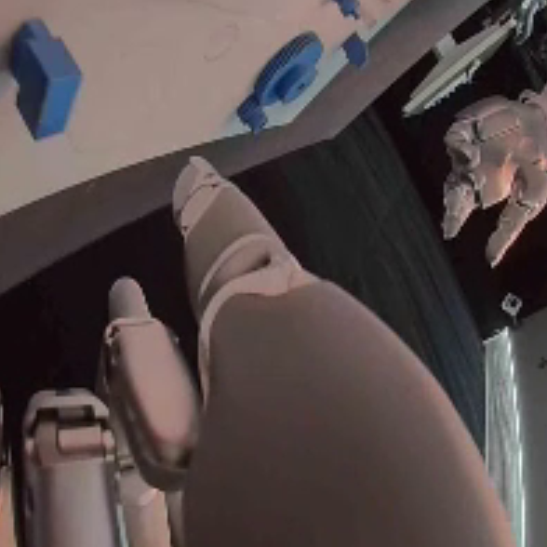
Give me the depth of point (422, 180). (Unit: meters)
2.593m.
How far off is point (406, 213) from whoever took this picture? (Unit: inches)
89.0in.
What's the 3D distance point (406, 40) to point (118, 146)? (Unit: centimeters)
46.3cm.
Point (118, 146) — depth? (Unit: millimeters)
207mm.
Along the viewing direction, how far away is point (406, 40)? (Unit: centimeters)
50.6cm.
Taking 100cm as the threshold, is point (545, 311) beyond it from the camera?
Yes.
